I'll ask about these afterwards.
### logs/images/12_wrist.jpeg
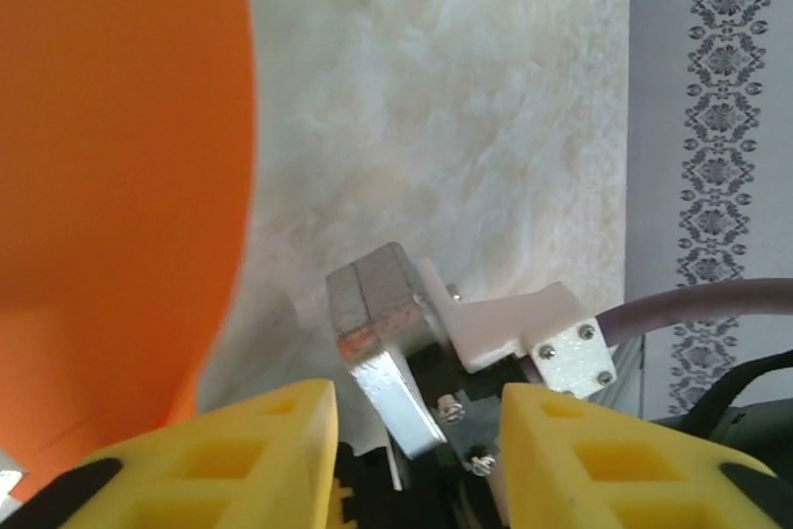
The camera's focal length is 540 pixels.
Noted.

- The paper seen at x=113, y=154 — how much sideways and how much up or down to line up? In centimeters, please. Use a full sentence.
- Pointing the fingers straight at the paper seen at x=113, y=154 calls for a shift of 7.5 centimeters to the left and 2.8 centimeters up.
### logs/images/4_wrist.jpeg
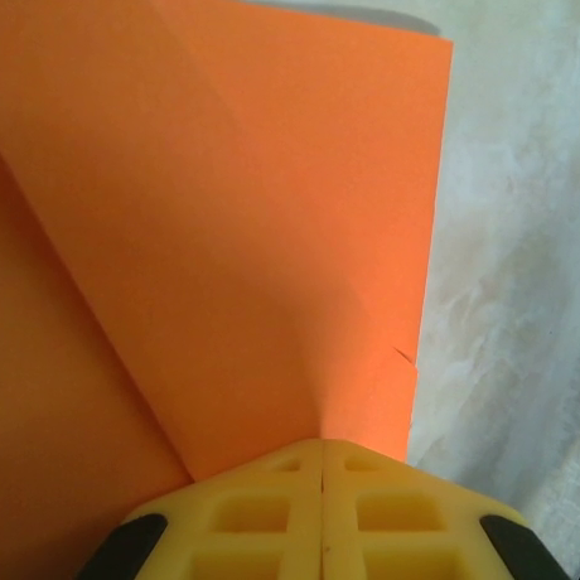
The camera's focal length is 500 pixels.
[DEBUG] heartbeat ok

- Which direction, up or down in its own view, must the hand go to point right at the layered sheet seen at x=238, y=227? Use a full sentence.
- To aim directly at the layered sheet seen at x=238, y=227, the end effector must shift, in its own camera frame, up.
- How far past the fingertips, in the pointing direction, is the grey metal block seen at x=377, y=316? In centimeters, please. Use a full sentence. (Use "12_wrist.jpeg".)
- The approach depth from the fingertips to the grey metal block seen at x=377, y=316 is about 2.5 centimeters.
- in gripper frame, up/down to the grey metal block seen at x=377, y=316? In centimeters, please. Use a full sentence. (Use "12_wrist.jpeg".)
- According to the wrist camera, the grey metal block seen at x=377, y=316 sits relative to the claw's center line at 0.1 centimeters up.
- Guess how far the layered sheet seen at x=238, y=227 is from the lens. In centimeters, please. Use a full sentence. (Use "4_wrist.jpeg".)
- The picture puts the layered sheet seen at x=238, y=227 at a depth of 7.0 centimeters.
